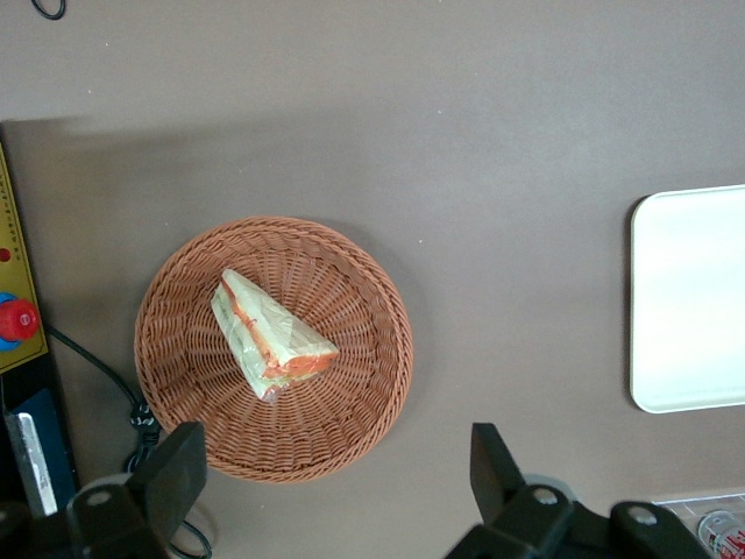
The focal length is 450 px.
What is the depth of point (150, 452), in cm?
53.1
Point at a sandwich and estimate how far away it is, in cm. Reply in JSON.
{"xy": [270, 338], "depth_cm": 41.3}
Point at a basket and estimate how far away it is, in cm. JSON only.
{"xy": [349, 408], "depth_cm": 52.6}
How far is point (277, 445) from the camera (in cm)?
52.5
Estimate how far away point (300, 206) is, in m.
0.503
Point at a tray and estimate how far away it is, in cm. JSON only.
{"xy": [689, 297], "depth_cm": 52.9}
